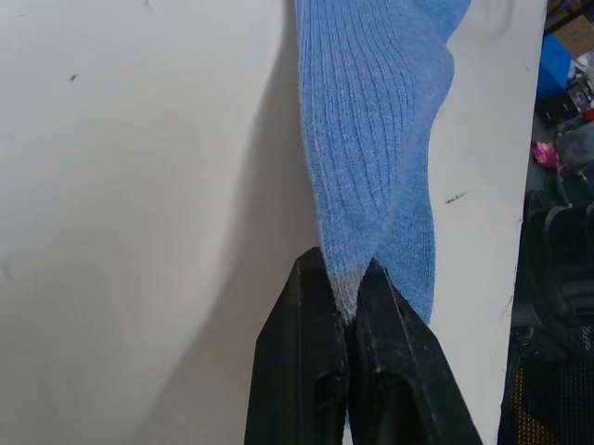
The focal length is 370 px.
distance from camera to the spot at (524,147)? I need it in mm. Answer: 199
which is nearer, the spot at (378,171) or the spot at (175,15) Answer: spot at (378,171)
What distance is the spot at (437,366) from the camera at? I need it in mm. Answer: 61
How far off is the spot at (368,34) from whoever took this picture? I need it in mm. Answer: 121
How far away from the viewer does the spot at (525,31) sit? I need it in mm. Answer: 233
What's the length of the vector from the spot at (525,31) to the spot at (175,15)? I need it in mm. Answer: 228
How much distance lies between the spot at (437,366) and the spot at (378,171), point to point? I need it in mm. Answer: 47
